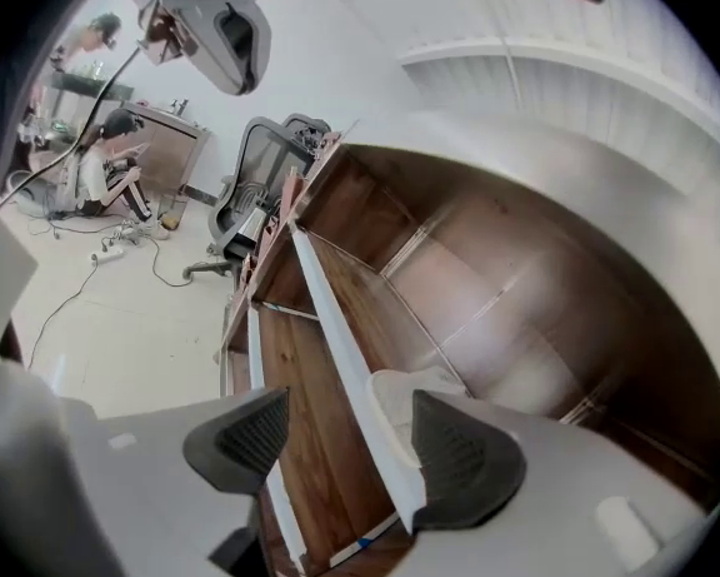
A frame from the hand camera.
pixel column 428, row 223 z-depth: 66.8 cm
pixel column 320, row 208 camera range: 48.0 cm
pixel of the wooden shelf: column 303, row 401
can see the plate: NO
